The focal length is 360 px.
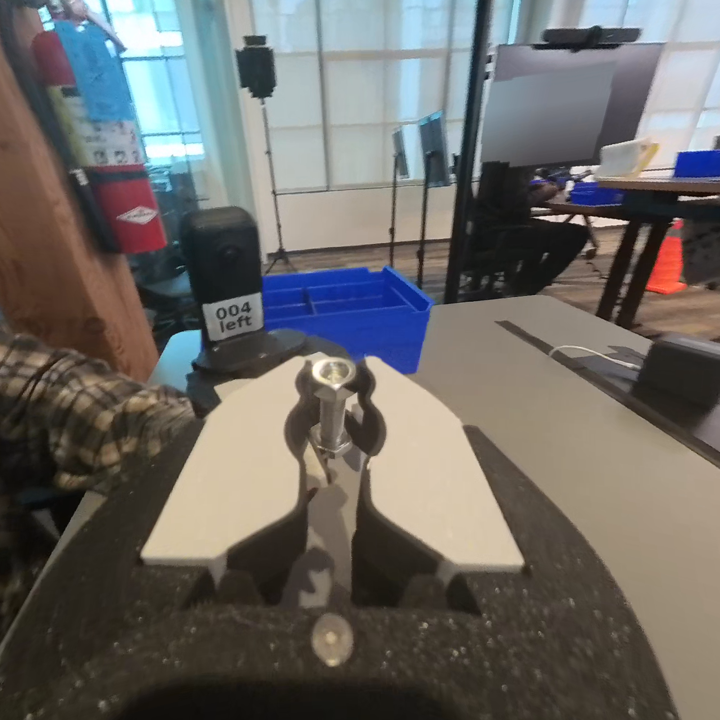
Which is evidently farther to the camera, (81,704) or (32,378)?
(32,378)

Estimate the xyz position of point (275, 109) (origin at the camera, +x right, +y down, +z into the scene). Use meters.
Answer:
(-0.988, -2.822, 4.337)

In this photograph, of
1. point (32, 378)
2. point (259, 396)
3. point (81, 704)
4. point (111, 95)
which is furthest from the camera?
point (111, 95)

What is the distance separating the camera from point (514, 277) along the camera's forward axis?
2.547 meters

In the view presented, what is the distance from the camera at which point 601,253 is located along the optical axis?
459.8 centimetres

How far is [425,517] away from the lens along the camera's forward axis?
0.069 metres

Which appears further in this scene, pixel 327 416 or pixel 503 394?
pixel 503 394

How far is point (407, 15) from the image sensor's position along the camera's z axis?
426.9 cm

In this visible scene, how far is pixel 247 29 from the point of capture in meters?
3.945

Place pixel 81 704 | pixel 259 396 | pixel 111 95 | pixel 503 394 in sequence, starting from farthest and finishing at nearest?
1. pixel 111 95
2. pixel 503 394
3. pixel 259 396
4. pixel 81 704

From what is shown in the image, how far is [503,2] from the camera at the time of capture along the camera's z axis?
14.580ft

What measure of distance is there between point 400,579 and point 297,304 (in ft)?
1.896

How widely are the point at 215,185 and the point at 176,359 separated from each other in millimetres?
4312

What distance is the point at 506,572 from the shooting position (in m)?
0.061

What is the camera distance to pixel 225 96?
12.660 ft

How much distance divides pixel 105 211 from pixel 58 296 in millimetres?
167

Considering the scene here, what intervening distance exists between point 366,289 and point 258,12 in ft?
16.008

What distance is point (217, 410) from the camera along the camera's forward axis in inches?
3.70

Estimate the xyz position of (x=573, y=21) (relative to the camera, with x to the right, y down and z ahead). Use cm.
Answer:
(225.5, -357.5, 438.4)

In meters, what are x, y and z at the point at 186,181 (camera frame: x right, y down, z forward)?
(-1.831, -1.832, 3.828)

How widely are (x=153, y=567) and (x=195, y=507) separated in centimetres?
1.3

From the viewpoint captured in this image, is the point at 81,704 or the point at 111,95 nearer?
the point at 81,704

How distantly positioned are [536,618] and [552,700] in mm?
13
